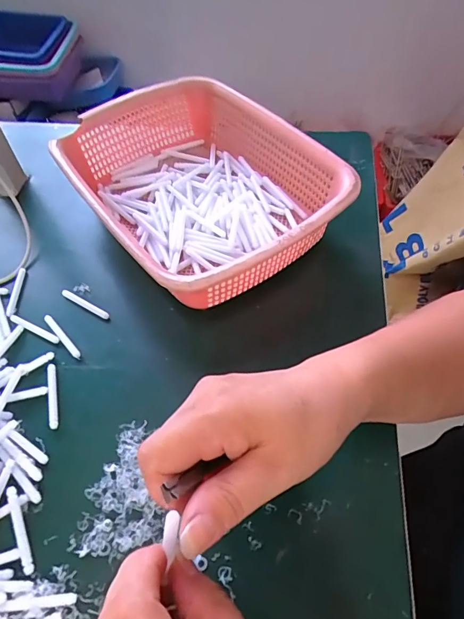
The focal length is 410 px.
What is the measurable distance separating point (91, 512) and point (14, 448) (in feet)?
0.270

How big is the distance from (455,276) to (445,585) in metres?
0.865

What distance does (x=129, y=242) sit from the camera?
344mm

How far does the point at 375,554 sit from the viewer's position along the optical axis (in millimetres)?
274

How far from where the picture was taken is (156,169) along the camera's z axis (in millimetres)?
495

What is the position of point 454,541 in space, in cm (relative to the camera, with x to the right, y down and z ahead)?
(21.3, 22.2, 39.3)

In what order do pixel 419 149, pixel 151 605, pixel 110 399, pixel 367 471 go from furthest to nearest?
pixel 419 149 > pixel 110 399 > pixel 367 471 > pixel 151 605

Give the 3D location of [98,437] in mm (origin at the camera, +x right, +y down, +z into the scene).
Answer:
(-107, 103, 331)

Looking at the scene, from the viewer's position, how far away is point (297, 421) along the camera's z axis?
8.12 inches

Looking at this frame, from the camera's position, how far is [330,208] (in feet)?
1.161

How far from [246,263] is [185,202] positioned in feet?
0.528

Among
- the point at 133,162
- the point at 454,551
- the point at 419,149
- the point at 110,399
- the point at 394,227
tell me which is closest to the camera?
the point at 110,399

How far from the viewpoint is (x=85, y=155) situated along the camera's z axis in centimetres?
46.7

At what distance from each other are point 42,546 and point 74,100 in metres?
1.278

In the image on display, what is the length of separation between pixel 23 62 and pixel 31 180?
2.617ft

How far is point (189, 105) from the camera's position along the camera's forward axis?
499 millimetres

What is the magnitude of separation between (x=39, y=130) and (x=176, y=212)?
275 mm

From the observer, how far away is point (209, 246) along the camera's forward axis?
16.42 inches

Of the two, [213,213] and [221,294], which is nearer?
[221,294]

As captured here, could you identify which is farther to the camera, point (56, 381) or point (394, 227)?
point (394, 227)

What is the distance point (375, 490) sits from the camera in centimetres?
29.6

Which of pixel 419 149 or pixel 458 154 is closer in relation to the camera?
pixel 458 154

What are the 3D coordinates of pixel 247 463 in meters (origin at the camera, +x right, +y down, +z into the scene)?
(0.008, 0.076, 0.202)
